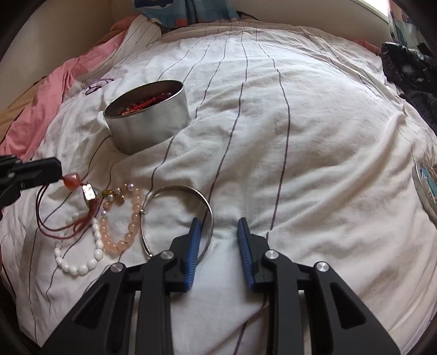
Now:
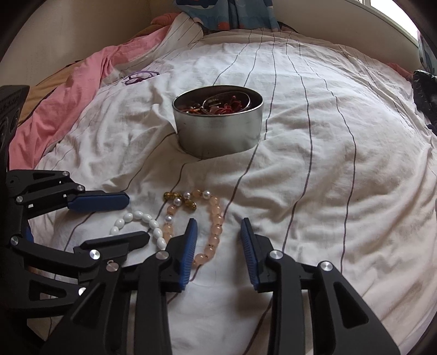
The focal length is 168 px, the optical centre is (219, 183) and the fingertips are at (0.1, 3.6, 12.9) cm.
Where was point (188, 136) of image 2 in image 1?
[117, 136]
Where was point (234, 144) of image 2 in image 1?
[156, 136]
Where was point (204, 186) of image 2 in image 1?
[129, 180]
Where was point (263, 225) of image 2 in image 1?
[176, 212]
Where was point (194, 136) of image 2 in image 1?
[121, 136]
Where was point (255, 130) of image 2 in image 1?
[178, 119]
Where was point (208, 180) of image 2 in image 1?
[131, 174]
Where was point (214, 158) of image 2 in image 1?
[136, 153]
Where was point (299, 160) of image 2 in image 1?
[217, 143]
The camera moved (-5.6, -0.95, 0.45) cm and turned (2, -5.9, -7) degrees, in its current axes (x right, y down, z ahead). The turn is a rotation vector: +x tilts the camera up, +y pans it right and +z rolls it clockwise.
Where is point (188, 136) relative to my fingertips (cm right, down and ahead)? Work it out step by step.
In image 1: (117, 136)
Lens distortion: too large to triangulate
Depth ~ 15.7 cm
Right of the camera ~ -3.0 cm
Down from the camera ~ -4.6 cm
Offset = (right, down, depth) - fingertips = (-3.0, -4.6, 15.7) - (0.1, 3.6, 12.9) = (-3.1, -8.2, 2.8) cm
Between the fingers? no
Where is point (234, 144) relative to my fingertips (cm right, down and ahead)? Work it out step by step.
In image 1: (156, 136)
Lens distortion: too large to triangulate
Depth ~ 15.4 cm
Right of the camera = (x - centre x) * depth / focal length = (234 - 219) * 15.4 / 168 = 1.4 cm
Down from the camera = (y - centre y) * depth / focal length = (144 - 183) * 15.4 / 168 = -3.6 cm
Offset = (right, down, depth) - fingertips = (1.4, -3.6, 15.4) - (0.1, 3.6, 12.9) = (1.3, -7.2, 2.5) cm
Between the fingers? no
